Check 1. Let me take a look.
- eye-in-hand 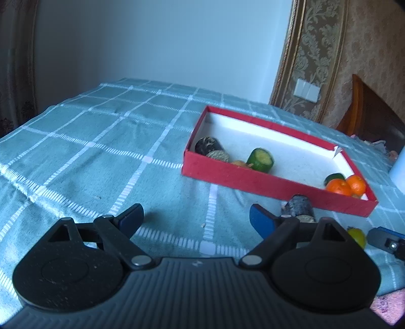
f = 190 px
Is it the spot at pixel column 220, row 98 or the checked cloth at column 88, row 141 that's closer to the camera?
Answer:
The checked cloth at column 88, row 141
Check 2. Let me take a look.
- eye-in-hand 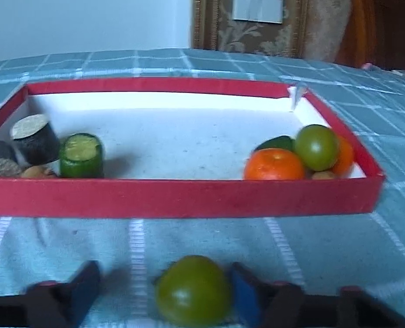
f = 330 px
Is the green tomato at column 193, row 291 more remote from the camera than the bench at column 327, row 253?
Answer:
No
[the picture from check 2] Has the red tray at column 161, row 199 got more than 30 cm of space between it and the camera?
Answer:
No
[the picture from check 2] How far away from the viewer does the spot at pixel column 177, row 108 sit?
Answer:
34.6 cm
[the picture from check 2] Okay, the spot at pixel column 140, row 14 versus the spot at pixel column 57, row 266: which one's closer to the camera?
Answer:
The spot at pixel column 57, row 266
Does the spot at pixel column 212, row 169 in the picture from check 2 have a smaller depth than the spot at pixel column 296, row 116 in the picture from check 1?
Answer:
Yes
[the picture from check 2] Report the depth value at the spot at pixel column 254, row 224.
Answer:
20.7 cm
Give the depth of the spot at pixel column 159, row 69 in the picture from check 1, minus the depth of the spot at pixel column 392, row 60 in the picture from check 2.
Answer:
-39.2 cm
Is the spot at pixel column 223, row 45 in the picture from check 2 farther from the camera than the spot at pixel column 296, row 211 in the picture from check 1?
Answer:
Yes
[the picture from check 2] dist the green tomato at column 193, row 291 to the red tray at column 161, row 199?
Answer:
7.2 cm
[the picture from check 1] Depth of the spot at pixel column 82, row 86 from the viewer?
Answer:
72.7 cm
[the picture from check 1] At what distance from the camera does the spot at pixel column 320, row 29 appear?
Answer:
62.3 cm
